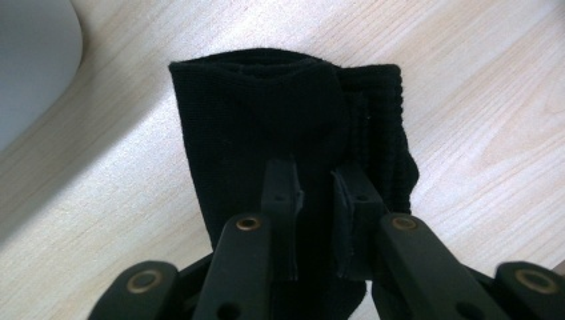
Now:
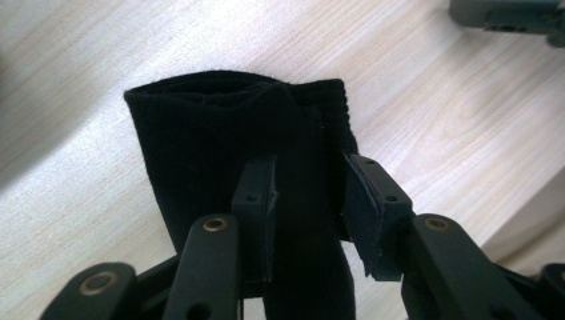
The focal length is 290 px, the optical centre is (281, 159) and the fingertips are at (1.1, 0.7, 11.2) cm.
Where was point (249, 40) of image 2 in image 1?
[326, 7]
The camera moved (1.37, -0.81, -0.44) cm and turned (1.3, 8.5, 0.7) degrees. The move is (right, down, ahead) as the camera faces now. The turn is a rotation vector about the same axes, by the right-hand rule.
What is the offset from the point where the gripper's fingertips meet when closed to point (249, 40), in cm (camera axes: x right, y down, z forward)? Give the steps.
Same point in image 1: (326, 7)
Lens distortion: small
Without the rotation = (326, 7) rotated by (-1.3, -8.5, -0.7) degrees = (281, 17)
Disparity in x = 281 - 249 = 32 px
Pixels from centre = 281 - 281 = 0 px
Depth = (focal length * move right - pixels from centre * move ahead) / disparity = (290 * 1.37 - 0 * (-0.44)) / 32 = (397.3 - 0) / 32 = 397.3 / 32 = 12.4 cm
Right of the camera = (x - centre x) * depth / focal length = (249 - 281) * 12.4 / 290 = -1.4 cm
Down from the camera = (y - centre y) * depth / focal length = (40 - 159) * 12.4 / 290 = -5.1 cm
From the fingertips = (right, down, depth) - fingertips = (-1.4, -5.1, 12.4) - (1.1, 0.7, 11.2) = (-2.5, -5.8, 1.2) cm
Would the fingertips close on that exact spot? no
